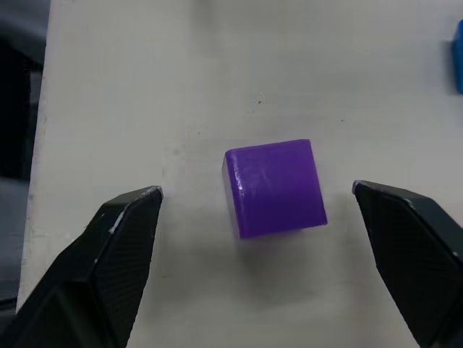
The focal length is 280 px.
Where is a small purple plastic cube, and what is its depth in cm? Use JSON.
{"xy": [275, 188], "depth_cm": 8.9}
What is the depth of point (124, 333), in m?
0.069
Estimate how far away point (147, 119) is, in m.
0.115
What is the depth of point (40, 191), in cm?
10.5
